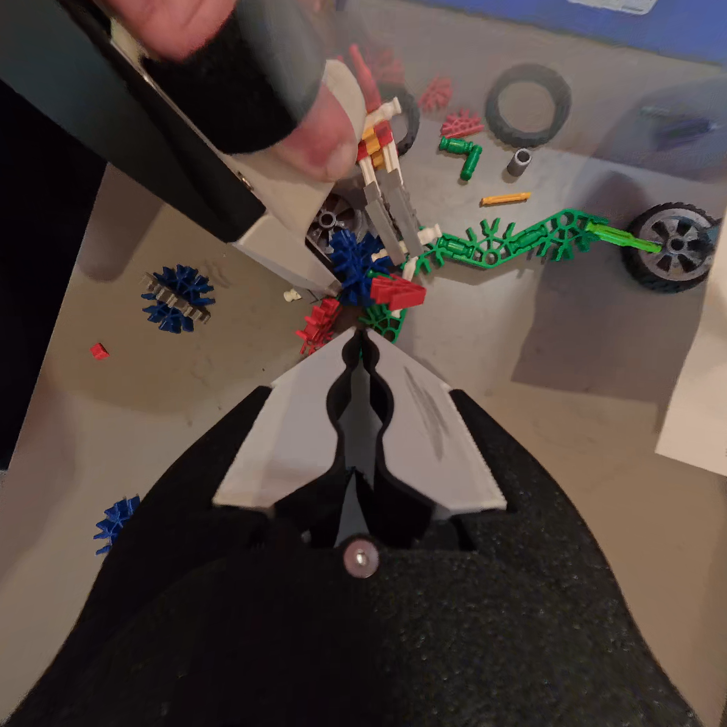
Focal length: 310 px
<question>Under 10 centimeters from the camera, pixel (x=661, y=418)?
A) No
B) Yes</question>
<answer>A</answer>
